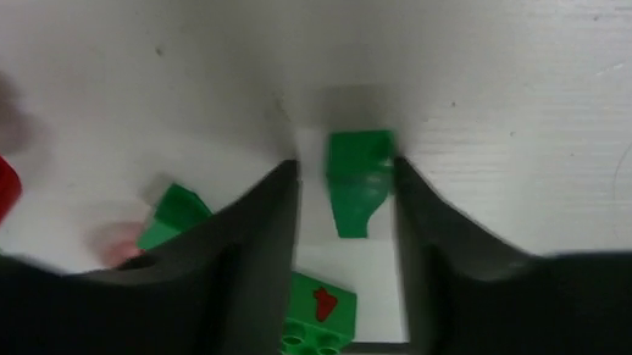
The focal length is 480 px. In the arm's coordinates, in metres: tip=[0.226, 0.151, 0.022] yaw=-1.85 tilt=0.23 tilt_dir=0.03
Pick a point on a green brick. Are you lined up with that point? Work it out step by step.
Green brick: at (323, 310)
Going straight down, the gripper lands at: (345, 168)
Offset right in the picture ≈ -0.011 m
Offset up in the picture ≈ -0.075 m
Picture right, in the arm's axes = (cos(yaw), sin(yaw)) = (cos(-1.85), sin(-1.85)) = (-0.276, -0.961)
Picture up, in the arm's axes = (-sin(yaw), cos(yaw)) = (0.961, -0.276)
Move = offset right * picture right + offset up * picture up = -0.011 * (-0.276, -0.961) + (-0.075) * (0.961, -0.276) = (-0.069, 0.031) m
Target = tip + move = (0.226, 0.151) + (-0.069, 0.031) = (0.157, 0.182) m
Distance to move = sqrt((-0.069)^2 + 0.031^2) = 0.076 m
Lined up (within 0.02 m)? 0.076 >= 0.02, so no
